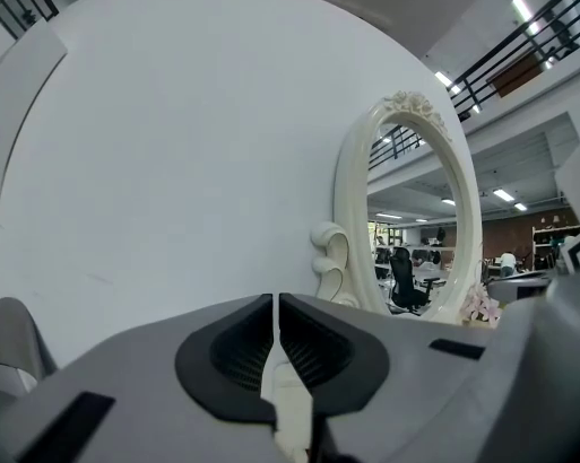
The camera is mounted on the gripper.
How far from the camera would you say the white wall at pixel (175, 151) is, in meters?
0.267 m.
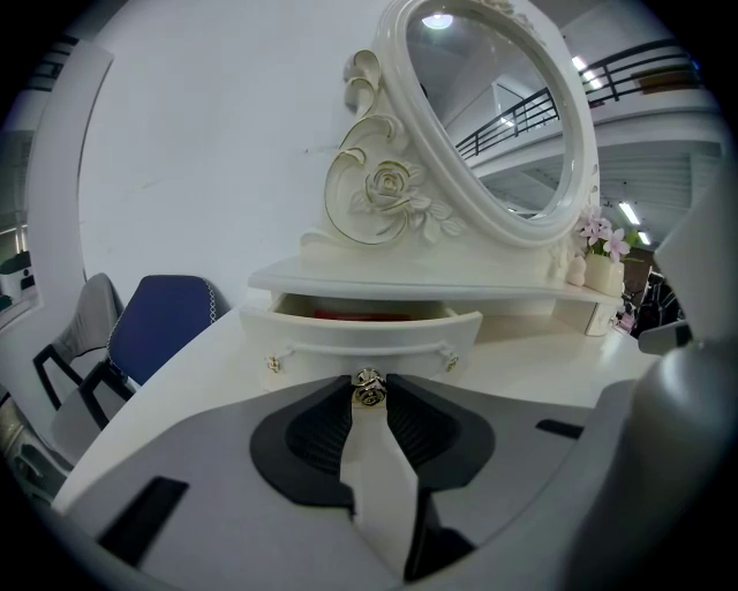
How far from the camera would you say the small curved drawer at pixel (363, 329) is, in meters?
0.099 m.
